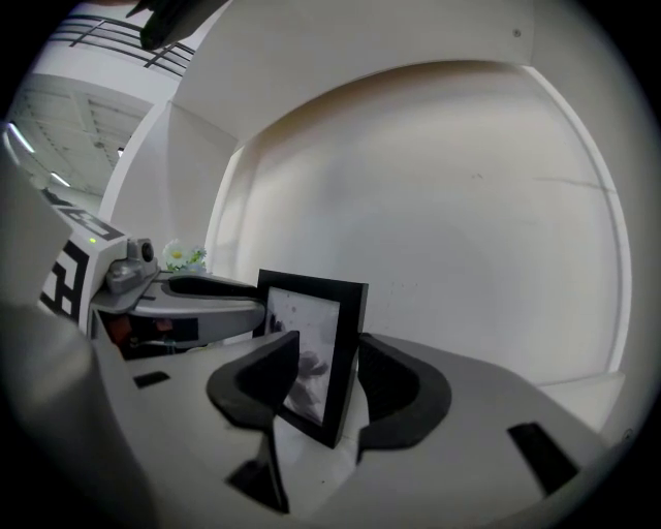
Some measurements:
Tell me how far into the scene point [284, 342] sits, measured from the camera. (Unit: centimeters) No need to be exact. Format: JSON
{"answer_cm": 8}
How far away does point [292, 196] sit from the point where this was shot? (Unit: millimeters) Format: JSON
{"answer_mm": 279}
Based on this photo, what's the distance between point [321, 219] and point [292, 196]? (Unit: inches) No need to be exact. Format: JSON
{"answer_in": 4}
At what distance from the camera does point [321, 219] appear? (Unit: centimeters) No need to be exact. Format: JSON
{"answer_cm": 23}
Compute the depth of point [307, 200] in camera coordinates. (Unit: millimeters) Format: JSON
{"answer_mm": 252}
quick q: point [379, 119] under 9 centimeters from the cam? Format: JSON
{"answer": false}
